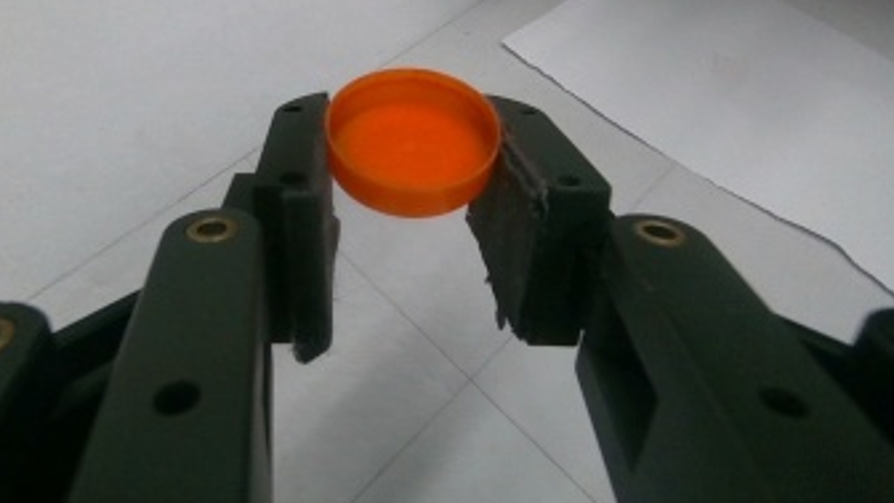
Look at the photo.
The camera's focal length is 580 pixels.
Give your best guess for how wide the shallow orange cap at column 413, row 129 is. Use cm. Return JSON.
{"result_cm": 2.5}

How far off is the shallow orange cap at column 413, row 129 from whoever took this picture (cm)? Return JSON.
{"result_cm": 8.8}

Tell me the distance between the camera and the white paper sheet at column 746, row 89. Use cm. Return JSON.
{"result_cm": 19.9}

